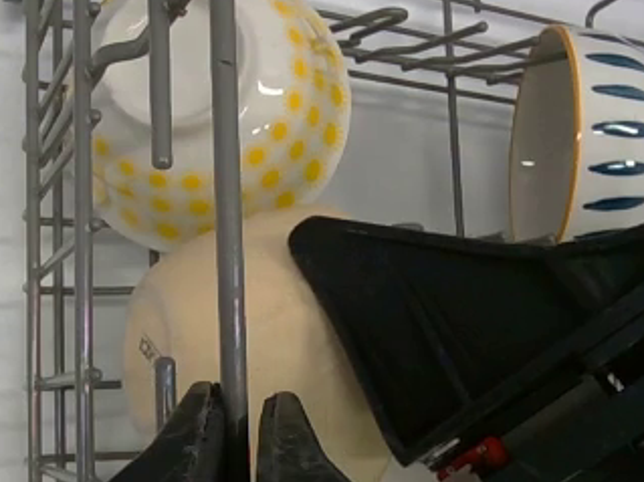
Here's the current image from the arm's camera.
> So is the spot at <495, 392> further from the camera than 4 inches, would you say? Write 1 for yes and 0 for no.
1
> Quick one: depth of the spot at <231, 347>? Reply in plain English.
In camera coordinates, the spot at <231, 347> has a depth of 5.1 inches.
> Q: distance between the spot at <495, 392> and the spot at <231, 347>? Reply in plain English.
Straight-line distance, the spot at <495, 392> to the spot at <231, 347>: 3.5 inches.
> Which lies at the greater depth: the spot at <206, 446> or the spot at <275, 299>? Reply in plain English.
For the spot at <206, 446> versus the spot at <275, 299>, the deeper object is the spot at <275, 299>.
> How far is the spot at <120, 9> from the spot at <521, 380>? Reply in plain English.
Measured in 3D, the distance from the spot at <120, 9> to the spot at <521, 380> is 7.3 inches.
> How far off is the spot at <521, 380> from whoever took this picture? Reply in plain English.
Along the camera's viewing axis, the spot at <521, 380> is 7.6 inches out.
